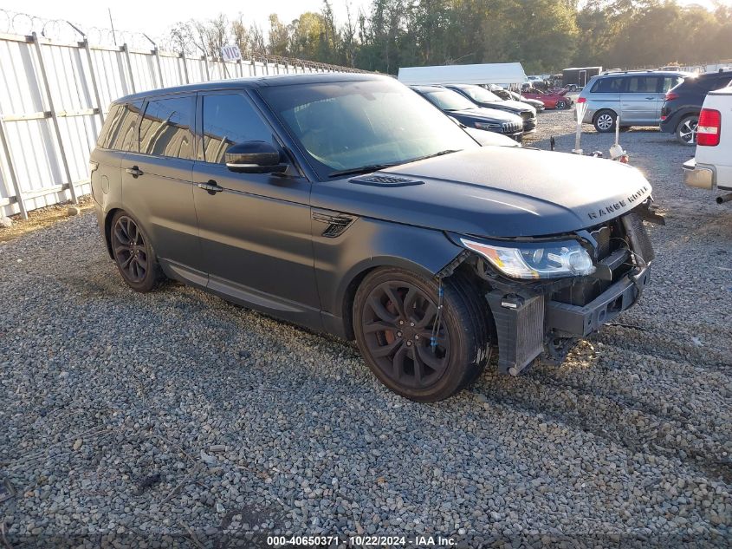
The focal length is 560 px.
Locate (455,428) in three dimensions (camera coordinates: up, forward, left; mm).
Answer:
(-842, 3070, -490)

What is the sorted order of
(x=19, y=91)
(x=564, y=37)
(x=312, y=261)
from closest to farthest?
(x=312, y=261) < (x=19, y=91) < (x=564, y=37)

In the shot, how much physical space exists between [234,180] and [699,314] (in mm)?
3591

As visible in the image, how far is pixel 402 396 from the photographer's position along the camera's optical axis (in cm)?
334

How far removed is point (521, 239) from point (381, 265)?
2.60 feet

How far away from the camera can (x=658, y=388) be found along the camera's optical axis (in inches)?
129

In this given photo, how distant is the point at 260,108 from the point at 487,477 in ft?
8.78

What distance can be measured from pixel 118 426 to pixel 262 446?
3.05ft

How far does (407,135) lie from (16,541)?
10.6 feet

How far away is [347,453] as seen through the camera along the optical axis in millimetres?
2924

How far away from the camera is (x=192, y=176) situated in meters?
4.22

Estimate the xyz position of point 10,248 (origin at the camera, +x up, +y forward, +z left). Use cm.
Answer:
(35, 743, 472)

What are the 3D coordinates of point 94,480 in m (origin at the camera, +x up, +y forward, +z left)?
(-1.04, 2.83, 1.37)

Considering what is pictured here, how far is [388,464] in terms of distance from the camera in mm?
2822

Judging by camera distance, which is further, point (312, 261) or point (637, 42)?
point (637, 42)

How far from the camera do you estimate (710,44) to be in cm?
7056

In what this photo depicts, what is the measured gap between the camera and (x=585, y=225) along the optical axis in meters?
2.82

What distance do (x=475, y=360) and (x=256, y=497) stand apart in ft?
4.24

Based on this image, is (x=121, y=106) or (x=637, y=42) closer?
(x=121, y=106)

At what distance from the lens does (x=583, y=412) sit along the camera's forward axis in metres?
3.13

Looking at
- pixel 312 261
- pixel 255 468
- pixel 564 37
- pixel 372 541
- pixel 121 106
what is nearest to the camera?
pixel 372 541

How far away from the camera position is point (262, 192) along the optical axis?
12.1 feet

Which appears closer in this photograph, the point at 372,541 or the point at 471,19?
the point at 372,541
